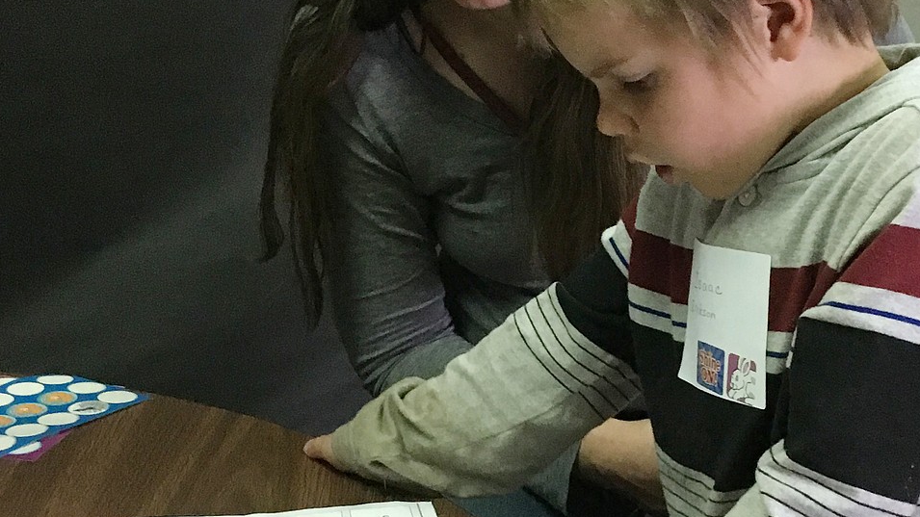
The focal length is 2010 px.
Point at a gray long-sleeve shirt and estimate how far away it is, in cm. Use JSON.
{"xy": [426, 221], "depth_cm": 181.0}
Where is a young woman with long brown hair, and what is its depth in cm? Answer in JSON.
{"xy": [446, 63], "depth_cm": 172.7}
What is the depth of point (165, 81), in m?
2.038
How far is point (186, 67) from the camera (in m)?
2.055
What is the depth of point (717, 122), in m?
1.168
